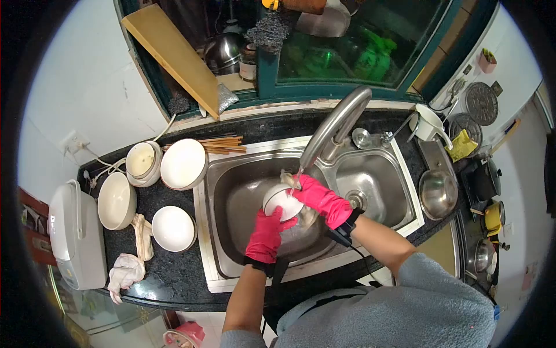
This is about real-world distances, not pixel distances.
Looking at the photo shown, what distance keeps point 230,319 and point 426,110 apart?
100.5cm

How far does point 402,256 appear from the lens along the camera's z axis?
27.7cm

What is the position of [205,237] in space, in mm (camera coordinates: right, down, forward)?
(-231, 178, 424)

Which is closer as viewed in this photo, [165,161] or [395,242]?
[395,242]

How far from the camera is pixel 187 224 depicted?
0.354m

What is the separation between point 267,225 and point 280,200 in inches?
4.58

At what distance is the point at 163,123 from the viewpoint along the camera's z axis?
444mm

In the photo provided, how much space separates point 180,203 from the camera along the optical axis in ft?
1.492

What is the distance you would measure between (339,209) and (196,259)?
1.318 feet

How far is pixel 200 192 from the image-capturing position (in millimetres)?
472

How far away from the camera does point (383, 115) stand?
64.5 cm

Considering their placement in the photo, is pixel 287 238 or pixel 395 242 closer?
pixel 395 242

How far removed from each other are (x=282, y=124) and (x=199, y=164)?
0.941 feet

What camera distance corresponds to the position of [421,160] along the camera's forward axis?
0.631 m

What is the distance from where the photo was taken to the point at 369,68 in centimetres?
52.5

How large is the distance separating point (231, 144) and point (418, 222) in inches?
28.71

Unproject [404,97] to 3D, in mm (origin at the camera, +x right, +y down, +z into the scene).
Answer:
(534, -352, 655)

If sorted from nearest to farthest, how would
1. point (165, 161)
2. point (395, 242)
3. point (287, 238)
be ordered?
1. point (395, 242)
2. point (165, 161)
3. point (287, 238)

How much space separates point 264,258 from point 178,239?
8.00 inches

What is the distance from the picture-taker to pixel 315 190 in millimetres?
419

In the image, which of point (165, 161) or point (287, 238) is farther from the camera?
point (287, 238)

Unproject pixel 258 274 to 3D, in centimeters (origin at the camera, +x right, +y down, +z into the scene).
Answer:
(-6.7, 21.2, 32.2)

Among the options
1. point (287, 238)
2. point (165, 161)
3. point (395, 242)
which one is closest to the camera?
point (395, 242)
